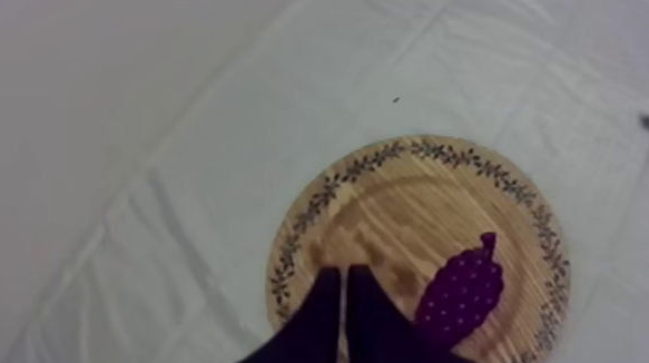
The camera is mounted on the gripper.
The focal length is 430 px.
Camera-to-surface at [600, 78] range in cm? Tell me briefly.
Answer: 47.1 cm, roughly.
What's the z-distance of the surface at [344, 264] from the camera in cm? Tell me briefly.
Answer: Close to 47.5 cm.
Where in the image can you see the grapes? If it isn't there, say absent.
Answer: [462, 295]
